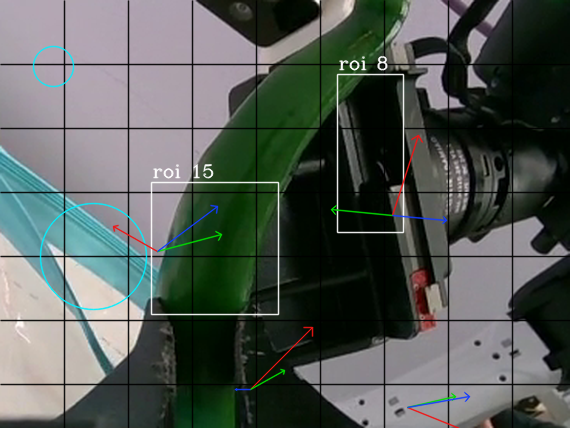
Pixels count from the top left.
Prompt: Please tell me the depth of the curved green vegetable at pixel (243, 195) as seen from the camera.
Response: About 4.8 in.

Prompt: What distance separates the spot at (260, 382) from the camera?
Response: About 3.8 in.

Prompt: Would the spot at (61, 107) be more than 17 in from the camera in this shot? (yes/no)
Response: Yes.

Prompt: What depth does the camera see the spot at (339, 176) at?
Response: About 7.6 in.

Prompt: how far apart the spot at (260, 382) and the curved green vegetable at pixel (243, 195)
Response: About 1.6 in.

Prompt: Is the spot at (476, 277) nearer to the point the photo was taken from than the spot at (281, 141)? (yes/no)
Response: No.

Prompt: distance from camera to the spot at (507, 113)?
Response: About 9.9 in.

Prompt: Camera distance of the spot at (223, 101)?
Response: About 28.7 in.

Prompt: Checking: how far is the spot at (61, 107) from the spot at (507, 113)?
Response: About 23.8 in.

